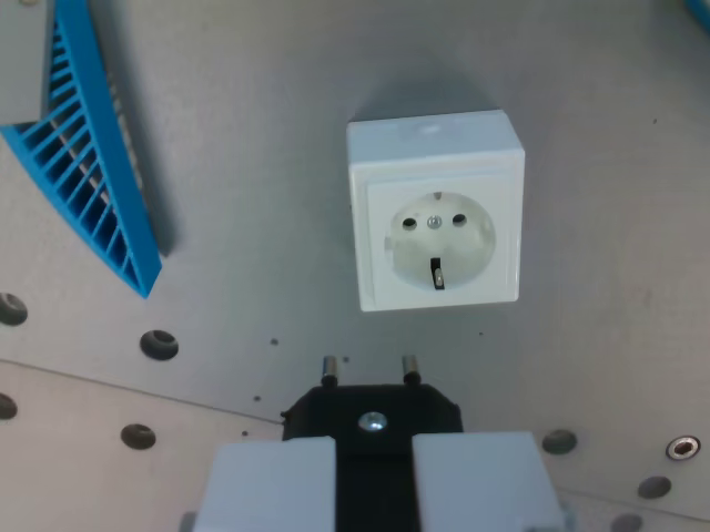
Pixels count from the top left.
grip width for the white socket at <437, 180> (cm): 6
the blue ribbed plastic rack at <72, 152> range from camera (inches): 10
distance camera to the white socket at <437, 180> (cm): 23
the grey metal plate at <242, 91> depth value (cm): 27
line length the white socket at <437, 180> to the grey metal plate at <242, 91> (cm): 9
